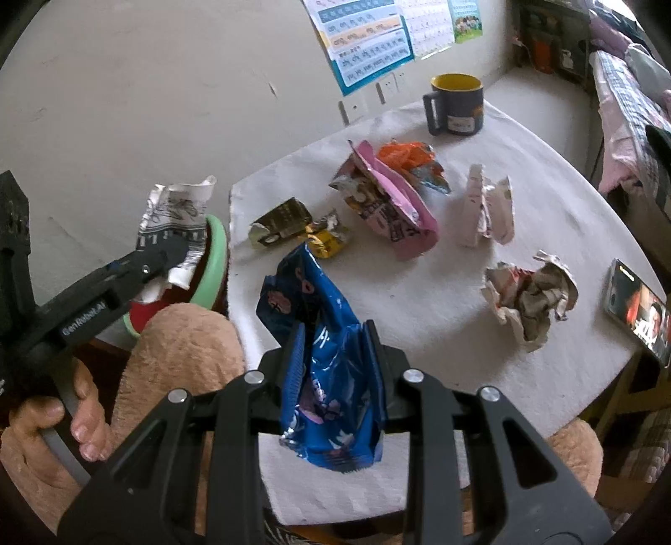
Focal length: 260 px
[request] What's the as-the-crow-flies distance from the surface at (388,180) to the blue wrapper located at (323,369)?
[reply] 8.7 inches
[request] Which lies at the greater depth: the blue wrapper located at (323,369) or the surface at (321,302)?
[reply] the surface at (321,302)
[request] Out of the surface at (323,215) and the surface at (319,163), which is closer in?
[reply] the surface at (323,215)
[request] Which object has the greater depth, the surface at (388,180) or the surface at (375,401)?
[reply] the surface at (388,180)
